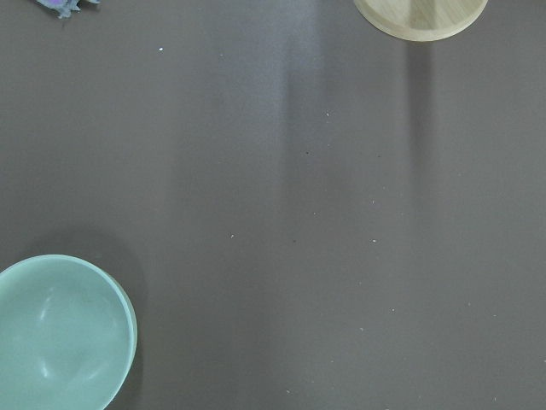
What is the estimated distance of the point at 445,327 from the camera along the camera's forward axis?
358 millimetres

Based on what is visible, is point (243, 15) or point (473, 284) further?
point (243, 15)

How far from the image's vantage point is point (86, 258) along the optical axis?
37.0 centimetres

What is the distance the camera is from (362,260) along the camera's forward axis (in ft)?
1.21

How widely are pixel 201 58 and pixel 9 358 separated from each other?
0.33 metres

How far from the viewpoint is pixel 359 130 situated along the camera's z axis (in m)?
0.39

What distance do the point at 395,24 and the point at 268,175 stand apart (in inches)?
7.81

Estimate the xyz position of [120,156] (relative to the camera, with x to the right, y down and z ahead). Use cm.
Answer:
(-14.9, -4.6, 38.5)

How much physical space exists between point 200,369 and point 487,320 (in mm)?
264

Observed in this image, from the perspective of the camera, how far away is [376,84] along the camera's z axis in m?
0.39

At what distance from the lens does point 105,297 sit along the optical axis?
351mm

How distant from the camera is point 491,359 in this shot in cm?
35.4

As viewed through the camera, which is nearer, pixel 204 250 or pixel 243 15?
pixel 204 250

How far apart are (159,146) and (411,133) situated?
0.809 feet

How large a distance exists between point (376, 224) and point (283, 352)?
14.6 cm

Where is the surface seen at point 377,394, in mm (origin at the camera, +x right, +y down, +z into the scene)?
(92, 169, 350)

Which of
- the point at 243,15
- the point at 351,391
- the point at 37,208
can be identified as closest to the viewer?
the point at 351,391

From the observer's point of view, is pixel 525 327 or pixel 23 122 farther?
pixel 23 122

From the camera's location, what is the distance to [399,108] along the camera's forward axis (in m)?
0.39

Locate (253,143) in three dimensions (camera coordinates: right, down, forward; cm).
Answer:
(-2.0, -5.9, 38.6)

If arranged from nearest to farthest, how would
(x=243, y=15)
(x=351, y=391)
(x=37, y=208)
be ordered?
(x=351, y=391) → (x=37, y=208) → (x=243, y=15)

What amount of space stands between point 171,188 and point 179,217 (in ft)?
0.10

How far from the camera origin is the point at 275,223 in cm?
37.4
